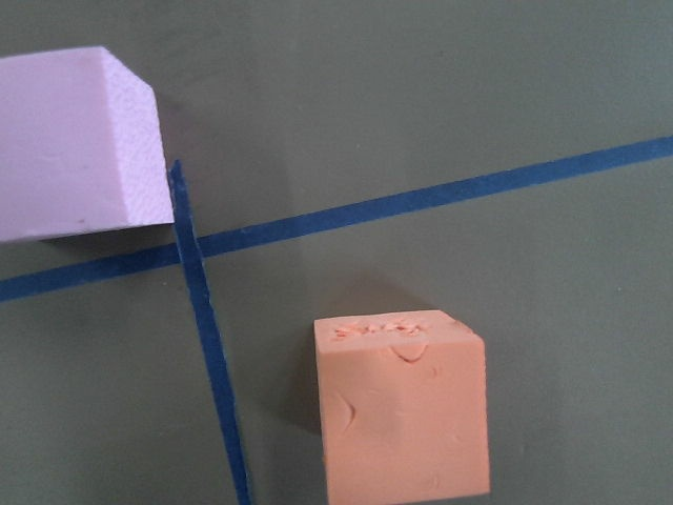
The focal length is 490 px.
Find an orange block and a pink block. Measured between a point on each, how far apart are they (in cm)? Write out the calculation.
Orange block: at (405, 416), depth ≈ 17.8 cm
Pink block: at (68, 146), depth ≈ 16.2 cm
Gap in the image plane ≈ 14.8 cm
Depth gap = 17.8 − 16.2 = 1.6 cm
Total distance = √(gap in the image plane² + depth gap²) = √(14.8² + 1.6²) = 14.9 cm
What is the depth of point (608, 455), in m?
0.250
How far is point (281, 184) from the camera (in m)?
0.226
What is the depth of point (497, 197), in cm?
23.5
